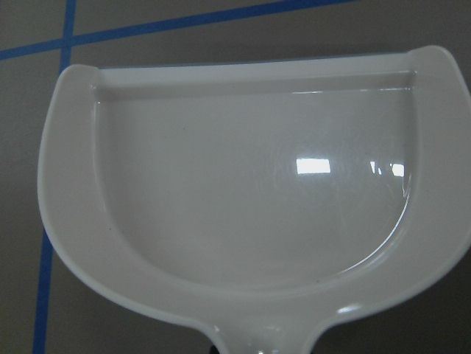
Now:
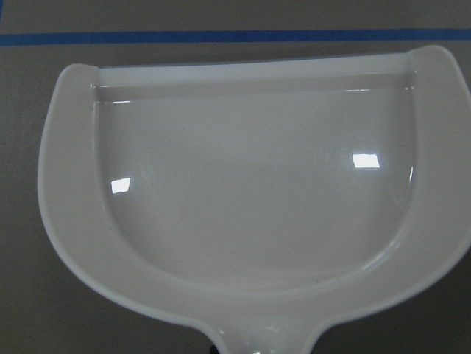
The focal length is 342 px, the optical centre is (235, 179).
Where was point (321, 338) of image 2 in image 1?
[326, 339]
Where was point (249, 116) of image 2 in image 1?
[244, 127]
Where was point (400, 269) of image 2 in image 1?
[398, 269]
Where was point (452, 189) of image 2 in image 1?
[448, 185]
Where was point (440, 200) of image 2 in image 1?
[437, 198]
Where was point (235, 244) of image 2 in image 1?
[237, 251]
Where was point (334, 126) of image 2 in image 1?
[328, 130]
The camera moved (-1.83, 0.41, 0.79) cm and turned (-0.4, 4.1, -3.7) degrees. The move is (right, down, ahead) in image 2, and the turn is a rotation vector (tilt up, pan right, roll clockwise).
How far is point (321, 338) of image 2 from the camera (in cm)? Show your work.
Same point in image 1: (326, 339)
Lens distortion: small
Corrected for the turn = (326, 339) rotated by (0.4, -4.1, 3.7) degrees = (290, 338)
Parallax in x = 290 - 321 = -31 px
Pixels from centre = 290 - 235 = 55 px
Depth = (focal length * move right - pixels from centre * move ahead) / parallax = (342 * (-1.83) - 55 * 0.79) / (-31) = (-625.86 - 43.45) / (-31) = -669.31 / (-31) = 21.6 cm
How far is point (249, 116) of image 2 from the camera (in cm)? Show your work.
Same point in image 1: (244, 127)
Lens distortion: small
Corrected for the turn = (244, 127) rotated by (0.4, -4.1, 3.7) degrees = (223, 124)
Parallax in x = 223 - 249 = -26 px
Pixels from centre = 223 - 235 = -12 px
Depth = (focal length * move right - pixels from centre * move ahead) / parallax = (342 * (-1.83) - (-12) * 0.79) / (-26) = (-625.86 - (-9.48)) / (-26) = -616.38 / (-26) = 23.7 cm
